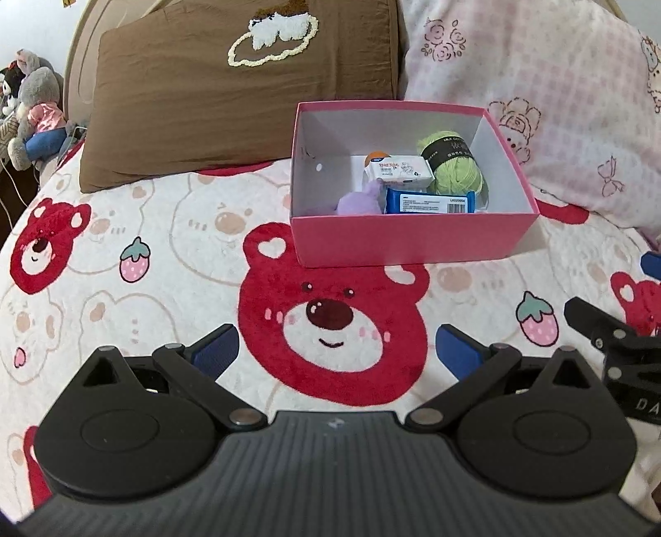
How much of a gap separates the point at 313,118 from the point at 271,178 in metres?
0.113

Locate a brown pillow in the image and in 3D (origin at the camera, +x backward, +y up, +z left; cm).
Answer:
(231, 95), at (-40.8, 24.5, 15.8)

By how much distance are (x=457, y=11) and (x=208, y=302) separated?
52.1 centimetres

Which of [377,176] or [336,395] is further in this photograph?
[377,176]

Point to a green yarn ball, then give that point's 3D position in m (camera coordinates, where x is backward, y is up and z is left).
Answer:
(455,172), at (-0.378, 0.111, -0.159)

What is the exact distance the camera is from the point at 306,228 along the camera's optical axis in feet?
1.010

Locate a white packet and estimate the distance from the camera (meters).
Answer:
[399,169], 0.392 meters

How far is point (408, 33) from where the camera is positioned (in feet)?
1.266

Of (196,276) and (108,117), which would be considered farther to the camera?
(108,117)

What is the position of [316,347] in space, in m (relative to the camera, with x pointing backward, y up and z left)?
(-0.330, -0.100, 0.021)

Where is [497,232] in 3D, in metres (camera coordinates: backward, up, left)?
(-0.324, 0.027, -0.189)

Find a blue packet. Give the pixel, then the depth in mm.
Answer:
(430, 203), 371 mm

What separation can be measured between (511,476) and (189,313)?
14.98 inches

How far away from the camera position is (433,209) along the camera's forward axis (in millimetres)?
372

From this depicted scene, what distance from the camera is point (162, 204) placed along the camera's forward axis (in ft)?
1.468

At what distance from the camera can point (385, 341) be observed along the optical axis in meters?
0.333

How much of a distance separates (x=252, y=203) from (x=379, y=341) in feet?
0.857

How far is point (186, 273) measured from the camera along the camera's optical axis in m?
0.383

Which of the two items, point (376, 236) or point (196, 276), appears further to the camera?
point (196, 276)

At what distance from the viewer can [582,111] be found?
13.12 inches

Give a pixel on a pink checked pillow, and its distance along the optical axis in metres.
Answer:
[537, 103], 0.363 metres

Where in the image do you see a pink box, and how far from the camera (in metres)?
(405, 244), 0.342 metres

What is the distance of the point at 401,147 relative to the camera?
0.464 m
